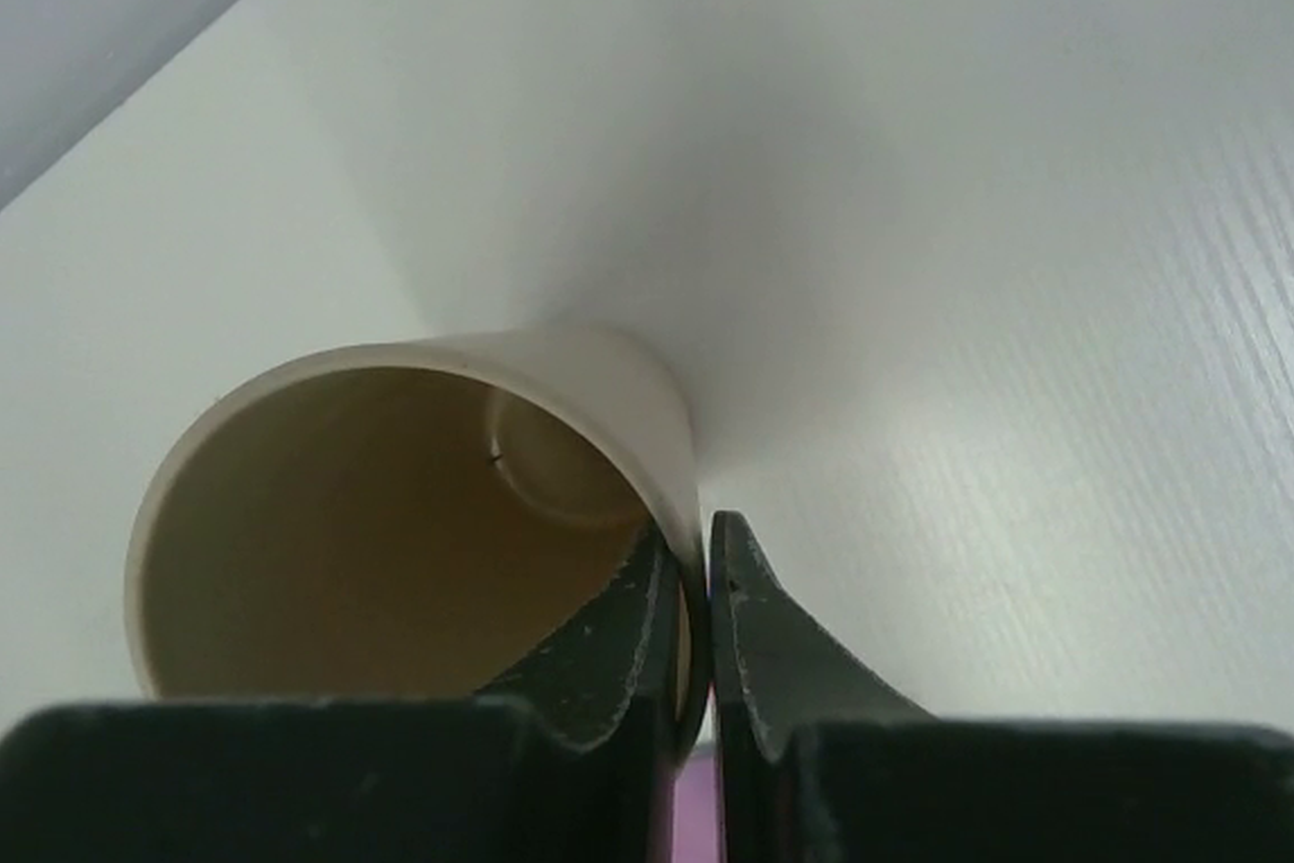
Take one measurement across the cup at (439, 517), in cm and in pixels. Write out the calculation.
True span ~ 7.9 cm
Opposite edges: (147, 491), (698, 541)
Span in the image = sqrt((698 - 147)**2 + (541 - 491)**2) = 553 px
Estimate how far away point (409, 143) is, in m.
0.26
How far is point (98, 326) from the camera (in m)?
0.33
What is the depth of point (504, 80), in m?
0.25
